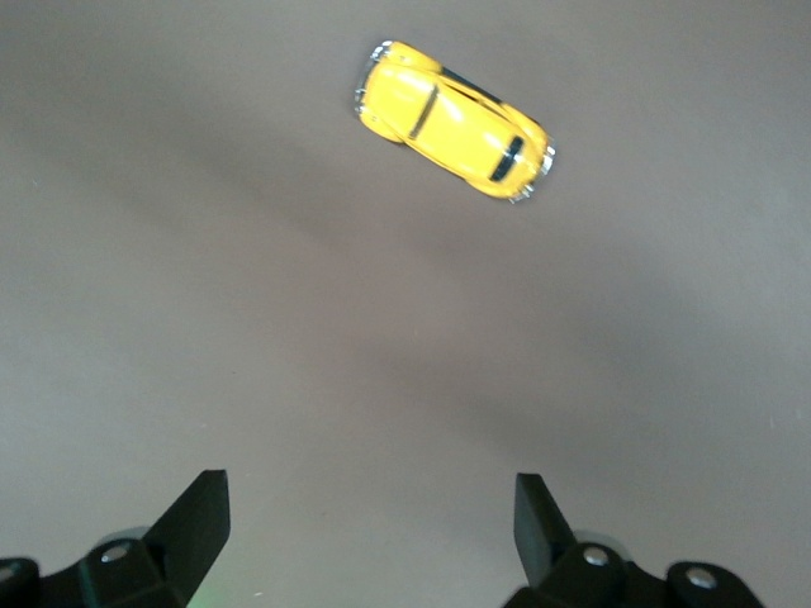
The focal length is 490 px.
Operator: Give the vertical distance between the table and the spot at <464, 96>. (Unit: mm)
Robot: Its height is 27 millimetres.
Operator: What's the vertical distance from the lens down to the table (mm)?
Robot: It's 298 millimetres up.
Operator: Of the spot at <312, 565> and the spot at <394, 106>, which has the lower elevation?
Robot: It's the spot at <312, 565>.
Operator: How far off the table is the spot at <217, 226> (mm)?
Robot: It's 0 millimetres up.
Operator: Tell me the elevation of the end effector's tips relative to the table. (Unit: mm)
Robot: The tips are 174 millimetres up.
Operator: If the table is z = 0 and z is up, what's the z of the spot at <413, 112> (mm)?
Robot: Its height is 28 millimetres.
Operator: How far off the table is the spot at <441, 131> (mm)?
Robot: It's 30 millimetres up.
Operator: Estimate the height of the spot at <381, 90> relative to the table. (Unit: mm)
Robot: It's 23 millimetres up.
